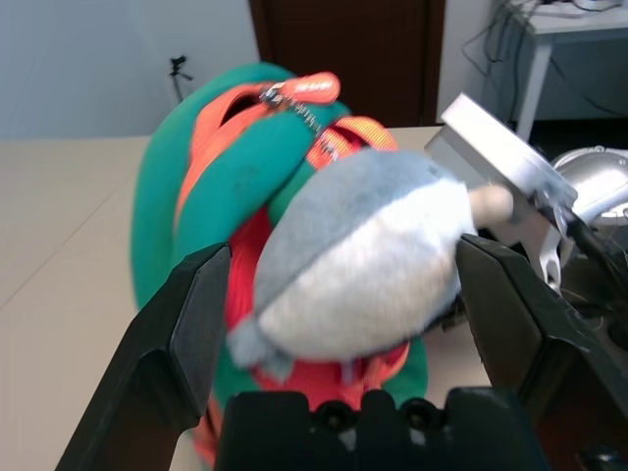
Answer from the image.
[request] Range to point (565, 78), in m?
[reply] Somewhere near 1.952 m.
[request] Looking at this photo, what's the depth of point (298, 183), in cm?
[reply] Estimated at 15.8 cm.
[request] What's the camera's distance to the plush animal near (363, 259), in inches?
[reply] 4.3 in, roughly.
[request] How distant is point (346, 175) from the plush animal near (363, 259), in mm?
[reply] The distance is about 31 mm.
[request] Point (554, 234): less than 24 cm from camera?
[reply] Yep
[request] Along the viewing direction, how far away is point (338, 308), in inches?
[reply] That's 4.4 in.
